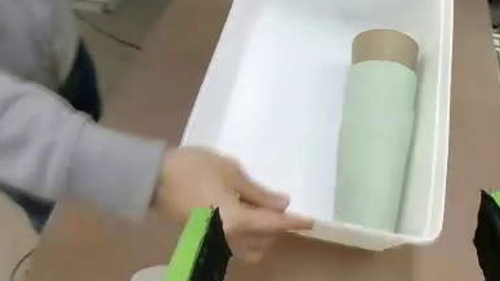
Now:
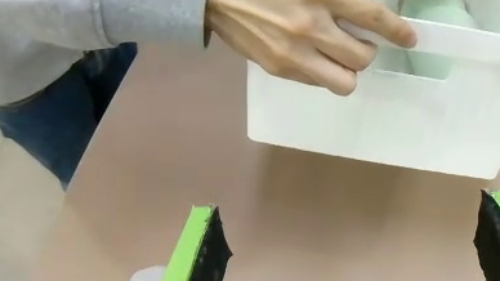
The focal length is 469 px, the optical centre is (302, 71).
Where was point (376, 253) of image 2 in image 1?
out of view
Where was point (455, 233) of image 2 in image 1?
out of view
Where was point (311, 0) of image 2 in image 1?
moved
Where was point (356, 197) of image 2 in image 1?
[325, 269]
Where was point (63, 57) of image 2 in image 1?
hidden
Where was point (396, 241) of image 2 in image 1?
out of view
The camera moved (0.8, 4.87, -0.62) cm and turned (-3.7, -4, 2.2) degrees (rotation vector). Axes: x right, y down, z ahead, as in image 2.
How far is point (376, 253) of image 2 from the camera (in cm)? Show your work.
Same point in image 1: out of view, so can't triangulate
Depth ≈ 48.6 cm
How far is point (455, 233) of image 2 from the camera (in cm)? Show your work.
Same point in image 1: out of view, so can't triangulate
Depth ≈ 49.7 cm
